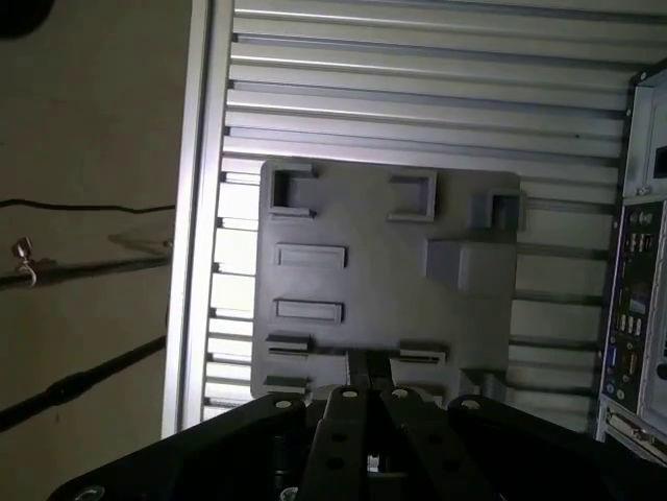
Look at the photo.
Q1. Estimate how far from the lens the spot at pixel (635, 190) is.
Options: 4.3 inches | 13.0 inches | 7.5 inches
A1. 13.0 inches

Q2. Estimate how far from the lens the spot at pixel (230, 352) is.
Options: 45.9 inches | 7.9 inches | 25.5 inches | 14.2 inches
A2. 14.2 inches

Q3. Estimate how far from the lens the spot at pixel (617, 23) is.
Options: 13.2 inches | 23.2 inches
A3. 13.2 inches

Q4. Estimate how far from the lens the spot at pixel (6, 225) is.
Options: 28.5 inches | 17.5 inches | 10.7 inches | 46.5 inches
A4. 46.5 inches

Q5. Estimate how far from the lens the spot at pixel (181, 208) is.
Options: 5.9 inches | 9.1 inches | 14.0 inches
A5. 14.0 inches

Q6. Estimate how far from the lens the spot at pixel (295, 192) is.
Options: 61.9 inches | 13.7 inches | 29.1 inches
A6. 13.7 inches

